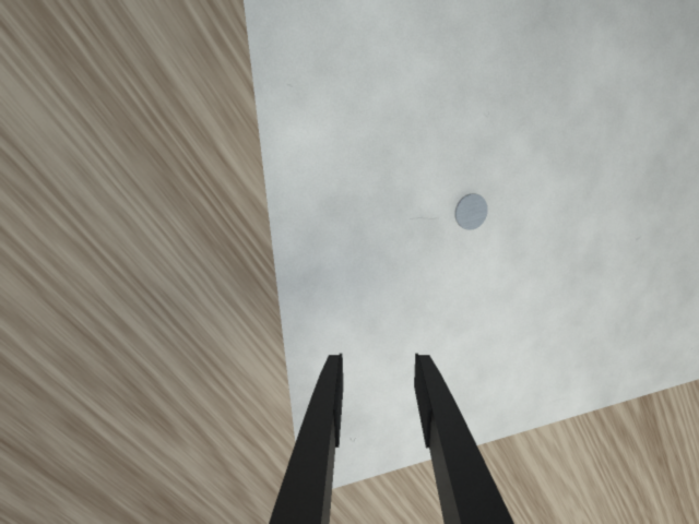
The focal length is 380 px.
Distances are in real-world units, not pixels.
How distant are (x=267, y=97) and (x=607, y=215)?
25.2 centimetres

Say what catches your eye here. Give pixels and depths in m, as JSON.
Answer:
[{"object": "coin", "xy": [471, 212], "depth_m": 0.244}]

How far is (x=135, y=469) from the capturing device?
0.224 m

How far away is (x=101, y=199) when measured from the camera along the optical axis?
0.185 meters

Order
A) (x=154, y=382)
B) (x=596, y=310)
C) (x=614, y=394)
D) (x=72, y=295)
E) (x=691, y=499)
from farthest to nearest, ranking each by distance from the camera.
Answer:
1. (x=691, y=499)
2. (x=614, y=394)
3. (x=596, y=310)
4. (x=154, y=382)
5. (x=72, y=295)

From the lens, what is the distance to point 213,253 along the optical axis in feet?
0.676

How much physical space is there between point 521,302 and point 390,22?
20.2 centimetres

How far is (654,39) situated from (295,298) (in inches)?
11.45

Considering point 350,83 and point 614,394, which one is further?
point 614,394

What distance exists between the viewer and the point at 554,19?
229 millimetres

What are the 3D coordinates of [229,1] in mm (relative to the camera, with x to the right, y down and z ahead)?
(-56, -123, 180)

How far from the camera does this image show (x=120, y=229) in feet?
0.624

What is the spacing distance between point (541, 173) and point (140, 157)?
23.9 centimetres

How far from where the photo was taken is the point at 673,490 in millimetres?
402

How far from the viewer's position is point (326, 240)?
0.222 meters

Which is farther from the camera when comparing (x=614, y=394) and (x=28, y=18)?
(x=614, y=394)

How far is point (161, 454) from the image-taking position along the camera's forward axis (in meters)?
0.226

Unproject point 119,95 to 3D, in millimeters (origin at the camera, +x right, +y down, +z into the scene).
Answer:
(-106, -77, 176)
